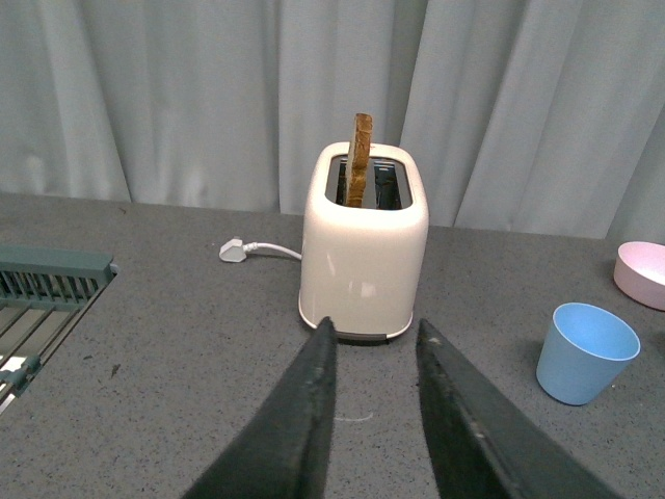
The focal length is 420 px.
Input: how far ahead of the gripper tips is the toast slice along its axis
(1) 30.5 centimeters
(2) 44.4 centimeters
Output: (1) 30.5 centimeters
Input: Current distance from fingertips to the cream toaster?
(1) 30.5 centimeters
(2) 19.5 centimeters
Output: (1) 30.5 centimeters
